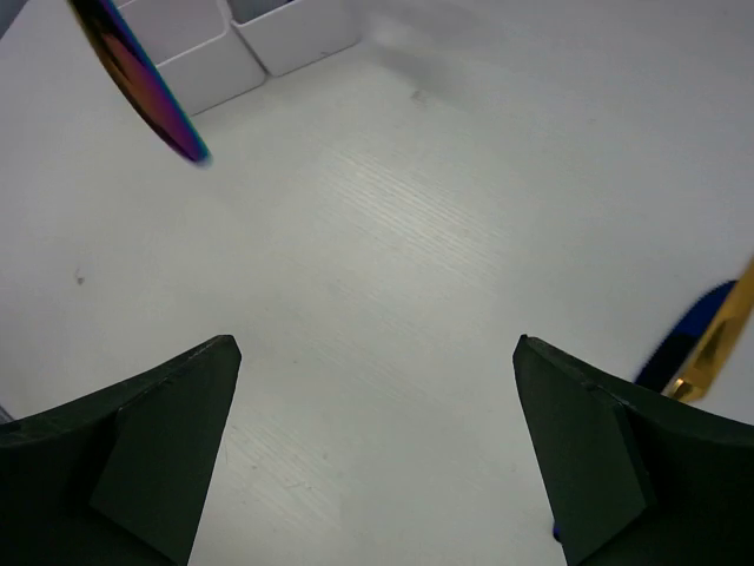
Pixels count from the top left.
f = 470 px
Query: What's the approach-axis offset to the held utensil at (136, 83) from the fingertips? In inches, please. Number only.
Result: 3.4
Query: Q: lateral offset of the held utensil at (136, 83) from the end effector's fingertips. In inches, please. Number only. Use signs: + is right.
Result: -3.5
